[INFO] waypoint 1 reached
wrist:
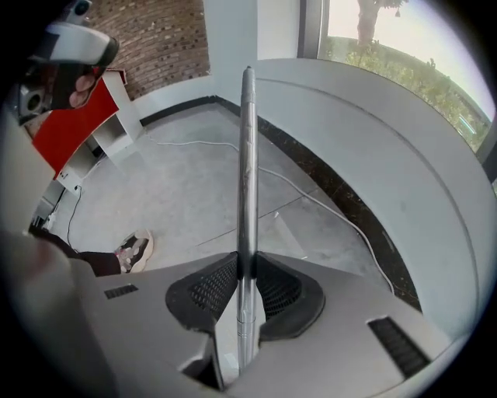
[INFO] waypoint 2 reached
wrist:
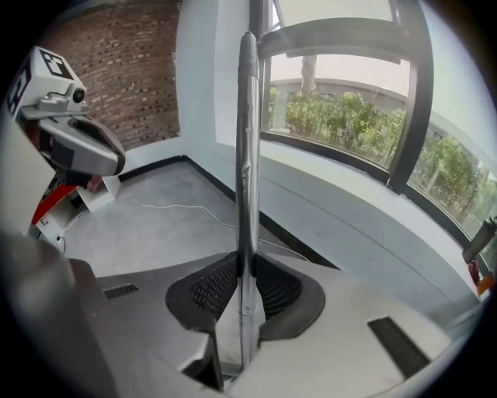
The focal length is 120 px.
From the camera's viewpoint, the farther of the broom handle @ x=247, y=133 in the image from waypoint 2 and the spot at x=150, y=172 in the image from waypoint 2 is the spot at x=150, y=172 in the image from waypoint 2.
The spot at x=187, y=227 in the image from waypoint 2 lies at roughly sixty-two centimetres from the camera.
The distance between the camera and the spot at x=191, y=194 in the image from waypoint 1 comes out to forty centimetres.
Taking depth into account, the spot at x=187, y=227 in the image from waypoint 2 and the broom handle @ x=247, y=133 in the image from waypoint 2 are sixty-eight centimetres apart.
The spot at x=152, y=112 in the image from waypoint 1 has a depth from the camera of ninety-six centimetres.
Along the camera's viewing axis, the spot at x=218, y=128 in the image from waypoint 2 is sixty-six centimetres out.
